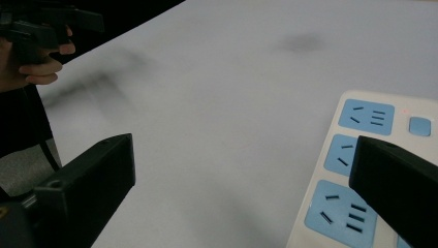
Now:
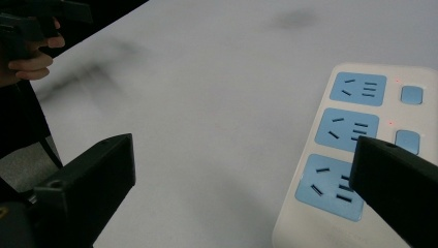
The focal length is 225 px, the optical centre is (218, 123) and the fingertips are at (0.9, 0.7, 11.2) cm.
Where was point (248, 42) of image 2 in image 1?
[256, 62]
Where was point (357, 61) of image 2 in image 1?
[364, 88]
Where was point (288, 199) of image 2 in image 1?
[297, 225]
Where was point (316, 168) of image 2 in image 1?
[325, 195]
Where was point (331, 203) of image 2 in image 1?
[341, 232]
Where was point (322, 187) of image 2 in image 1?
[332, 215]
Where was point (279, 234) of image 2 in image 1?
out of view
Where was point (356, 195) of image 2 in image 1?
[367, 226]
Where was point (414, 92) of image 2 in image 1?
[422, 124]
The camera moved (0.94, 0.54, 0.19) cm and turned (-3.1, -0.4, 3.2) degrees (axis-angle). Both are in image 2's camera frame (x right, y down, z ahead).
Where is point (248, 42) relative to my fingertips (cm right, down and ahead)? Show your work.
In image 1: (256, 62)
Lens distortion: small
With the camera's turn undone = (256, 62) rotated by (3.1, 0.4, -3.2) degrees = (254, 47)
Disparity in x = 254 - 248 = 6 px, too small to triangulate
Depth ≈ 30.6 cm
Right of the camera = (x - centre x) * depth / focal length = (248 - 218) * 30.6 / 225 = 4.1 cm
Down from the camera = (y - centre y) * depth / focal length = (42 - 123) * 30.6 / 225 = -11.0 cm
From the fingertips = (right, down, depth) - fingertips = (4.1, -11.0, 30.6) - (0.9, 0.7, 11.2) = (3.2, -11.7, 19.4) cm
Would closing now pinch that exact spot? no
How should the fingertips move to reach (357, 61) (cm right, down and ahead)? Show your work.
In image 1: (364, 88)
Lens distortion: small
With the camera's turn undone = (364, 88) rotated by (3.1, 0.4, -3.2) degrees = (365, 67)
Disparity in x = 365 - 357 = 8 px, too small to triangulate
Depth ≈ 22.5 cm
Right of the camera = (x - centre x) * depth / focal length = (357 - 218) * 22.5 / 225 = 13.9 cm
Down from the camera = (y - centre y) * depth / focal length = (61 - 123) * 22.5 / 225 = -6.2 cm
From the fingertips = (right, down, depth) - fingertips = (13.9, -6.2, 22.5) - (0.9, 0.7, 11.2) = (13.0, -6.9, 11.3) cm
Would closing now pinch that exact spot? no
